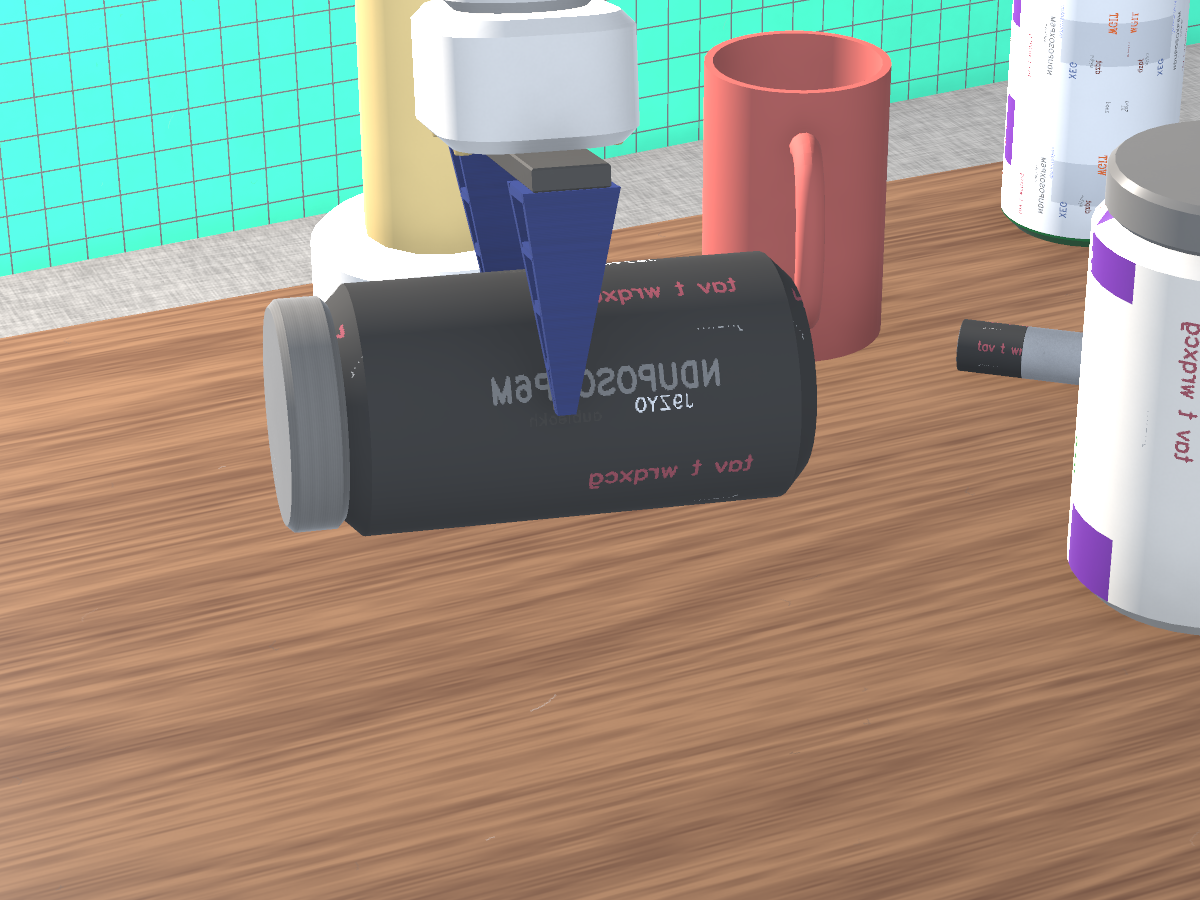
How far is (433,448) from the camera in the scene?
752 mm

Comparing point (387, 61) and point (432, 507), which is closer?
point (432, 507)

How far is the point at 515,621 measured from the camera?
2.905ft

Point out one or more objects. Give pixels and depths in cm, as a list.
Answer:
- jar (484, 424): 75.3 cm

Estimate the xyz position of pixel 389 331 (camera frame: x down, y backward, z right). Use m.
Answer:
(-0.030, -0.754, -0.054)

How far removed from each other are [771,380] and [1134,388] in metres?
0.134

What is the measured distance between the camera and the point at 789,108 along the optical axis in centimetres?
100.4

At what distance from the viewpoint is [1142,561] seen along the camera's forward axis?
86.7 cm

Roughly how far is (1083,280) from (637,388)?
15.41 inches

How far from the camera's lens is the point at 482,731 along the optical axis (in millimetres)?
831

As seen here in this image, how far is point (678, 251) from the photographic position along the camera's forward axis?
1.136m

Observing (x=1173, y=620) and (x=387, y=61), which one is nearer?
(x=1173, y=620)

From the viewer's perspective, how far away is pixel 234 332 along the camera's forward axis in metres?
1.072

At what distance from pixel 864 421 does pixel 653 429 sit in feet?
0.827

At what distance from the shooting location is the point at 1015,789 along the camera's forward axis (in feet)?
2.636

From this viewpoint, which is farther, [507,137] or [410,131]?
[410,131]

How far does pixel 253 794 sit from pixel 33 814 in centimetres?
5.9

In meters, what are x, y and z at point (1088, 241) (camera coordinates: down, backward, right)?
(-0.080, -1.132, 0.187)
